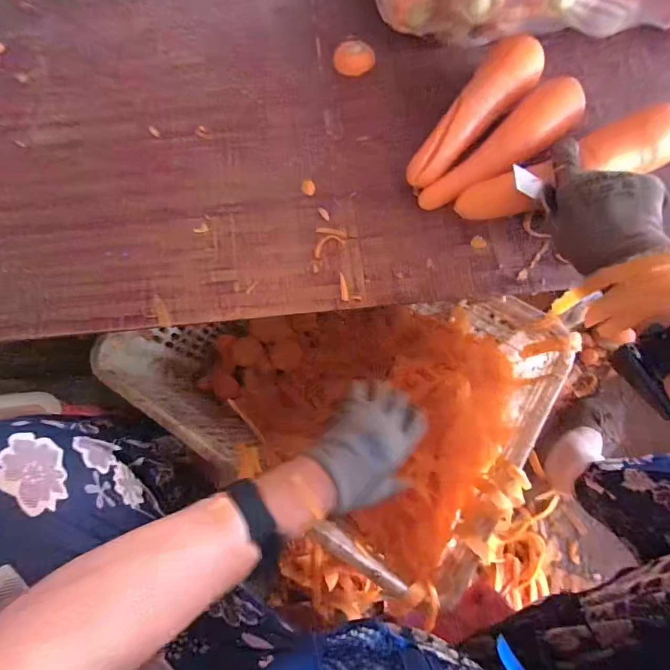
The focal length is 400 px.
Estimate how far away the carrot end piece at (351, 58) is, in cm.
50.1
